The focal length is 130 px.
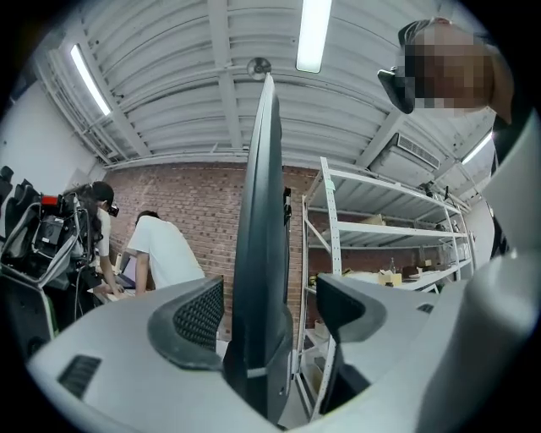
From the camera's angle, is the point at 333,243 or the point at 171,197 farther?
the point at 171,197

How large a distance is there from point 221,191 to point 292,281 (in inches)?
51.81

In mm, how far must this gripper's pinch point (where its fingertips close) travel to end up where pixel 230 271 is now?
1268

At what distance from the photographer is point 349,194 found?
111.6 cm

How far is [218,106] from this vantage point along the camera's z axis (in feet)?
4.238

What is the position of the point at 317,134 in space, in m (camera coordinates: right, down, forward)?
(0.659, -1.147, 1.592)

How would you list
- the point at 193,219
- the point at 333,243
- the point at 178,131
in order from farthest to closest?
the point at 178,131 > the point at 193,219 > the point at 333,243

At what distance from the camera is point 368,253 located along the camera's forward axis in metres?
1.288

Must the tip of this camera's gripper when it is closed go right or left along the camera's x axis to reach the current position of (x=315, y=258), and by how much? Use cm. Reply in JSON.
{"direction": "right", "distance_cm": 45.0}

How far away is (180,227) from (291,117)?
1958 mm

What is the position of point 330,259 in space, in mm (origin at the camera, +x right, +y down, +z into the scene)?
(619, 467, 1235)

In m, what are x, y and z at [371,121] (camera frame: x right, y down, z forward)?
(1.343, -1.258, 1.213)

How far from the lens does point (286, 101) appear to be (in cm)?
121.6

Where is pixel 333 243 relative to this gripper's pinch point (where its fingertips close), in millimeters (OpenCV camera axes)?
(340, 105, 555)

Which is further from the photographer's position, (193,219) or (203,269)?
(193,219)

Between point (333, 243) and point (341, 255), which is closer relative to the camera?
point (333, 243)

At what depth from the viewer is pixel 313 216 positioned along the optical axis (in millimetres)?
1427

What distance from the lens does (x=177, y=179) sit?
5.280ft

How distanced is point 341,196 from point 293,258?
0.785 m

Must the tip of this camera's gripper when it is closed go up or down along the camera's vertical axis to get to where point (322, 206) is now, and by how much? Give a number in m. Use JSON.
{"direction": "up", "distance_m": 0.149}

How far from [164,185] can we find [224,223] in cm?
122.6

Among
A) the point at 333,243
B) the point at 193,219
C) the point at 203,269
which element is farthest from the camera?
the point at 193,219

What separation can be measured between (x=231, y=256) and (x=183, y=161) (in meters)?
1.726

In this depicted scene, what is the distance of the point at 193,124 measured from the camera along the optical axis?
151.2cm

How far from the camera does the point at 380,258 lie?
4.155ft

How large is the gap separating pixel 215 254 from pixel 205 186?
89.8 cm

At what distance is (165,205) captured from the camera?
4.744ft
